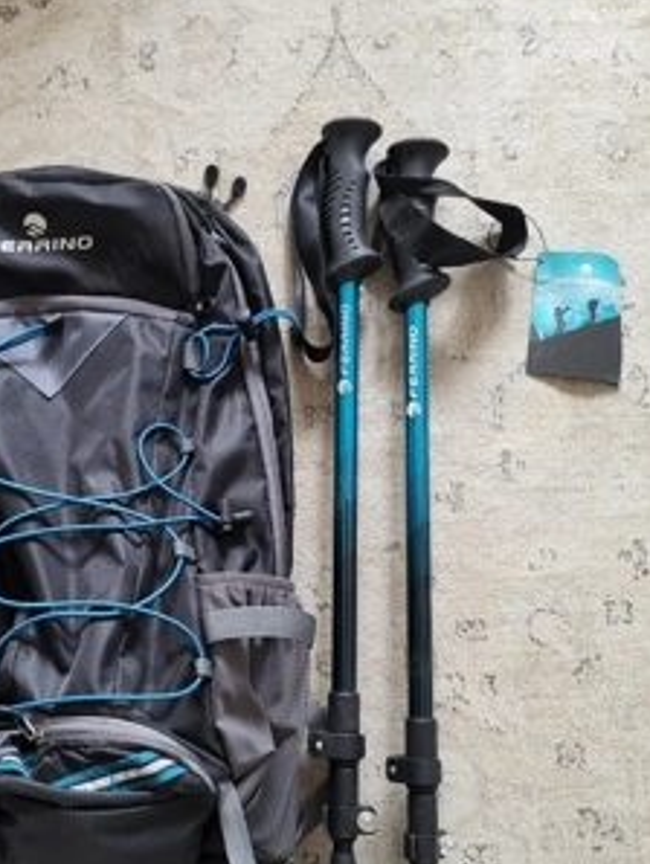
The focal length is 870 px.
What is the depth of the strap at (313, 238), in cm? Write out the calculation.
Endpoints: (312, 147), (320, 363)
True size: about 17.3 cm
Size in pixels = sqrt((320 - 312)^2 + (363 - 147)^2) = 216 px
Depth = focal length * true size / size in pixels = 870 * 17.3 / 216 = 69.7 cm
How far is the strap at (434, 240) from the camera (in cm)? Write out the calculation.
Endpoints: (378, 196), (524, 249)
True size: about 12.2 cm
Size in pixels = sqrt((524 - 378)^2 + (249 - 196)^2) = 155 px
Depth = focal length * true size / size in pixels = 870 * 12.2 / 155 = 68.5 cm
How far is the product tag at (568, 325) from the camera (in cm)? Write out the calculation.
Endpoints: (575, 250), (575, 382)
True size: about 10.6 cm
Size in pixels = 382 - 250 = 132 px
Depth = focal length * true size / size in pixels = 870 * 10.6 / 132 = 69.9 cm
